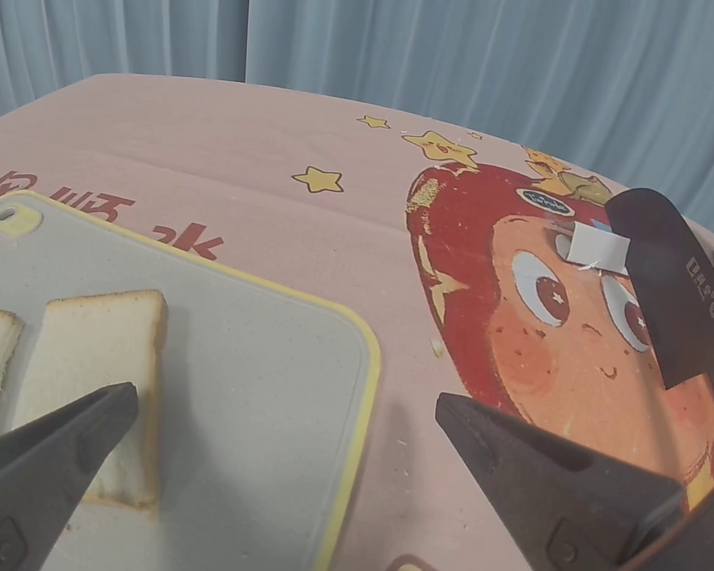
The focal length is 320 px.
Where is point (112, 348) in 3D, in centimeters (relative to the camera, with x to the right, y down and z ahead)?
(-8.5, 2.6, 9.2)

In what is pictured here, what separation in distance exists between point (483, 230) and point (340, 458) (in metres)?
0.180

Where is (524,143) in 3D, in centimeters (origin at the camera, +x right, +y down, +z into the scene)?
(50.3, -39.2, 84.1)

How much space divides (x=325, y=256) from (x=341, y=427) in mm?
88

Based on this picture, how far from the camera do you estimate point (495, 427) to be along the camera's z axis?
82mm

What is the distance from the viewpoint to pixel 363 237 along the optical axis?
0.186m

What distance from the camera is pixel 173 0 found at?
1.891ft

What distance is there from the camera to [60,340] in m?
0.087

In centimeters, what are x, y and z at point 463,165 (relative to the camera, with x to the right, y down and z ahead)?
(10.6, -11.2, 29.4)

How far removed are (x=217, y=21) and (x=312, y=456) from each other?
3.222 ft

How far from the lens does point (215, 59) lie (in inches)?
27.48

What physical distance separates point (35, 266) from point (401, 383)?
183 millimetres

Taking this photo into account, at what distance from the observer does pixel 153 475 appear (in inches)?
2.97

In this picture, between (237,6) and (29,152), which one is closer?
(29,152)

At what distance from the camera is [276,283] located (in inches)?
5.74

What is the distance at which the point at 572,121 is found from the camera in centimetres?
78.5

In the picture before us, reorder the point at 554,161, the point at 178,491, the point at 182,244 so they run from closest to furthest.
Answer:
the point at 178,491
the point at 182,244
the point at 554,161

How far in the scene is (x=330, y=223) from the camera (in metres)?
0.188

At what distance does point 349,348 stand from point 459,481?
6.7 centimetres

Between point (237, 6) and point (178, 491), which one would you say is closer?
point (178, 491)

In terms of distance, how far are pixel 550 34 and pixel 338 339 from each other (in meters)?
0.962

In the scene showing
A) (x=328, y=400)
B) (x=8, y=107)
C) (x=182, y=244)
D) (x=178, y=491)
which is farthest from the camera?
(x=8, y=107)

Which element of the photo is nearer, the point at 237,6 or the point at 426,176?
the point at 426,176
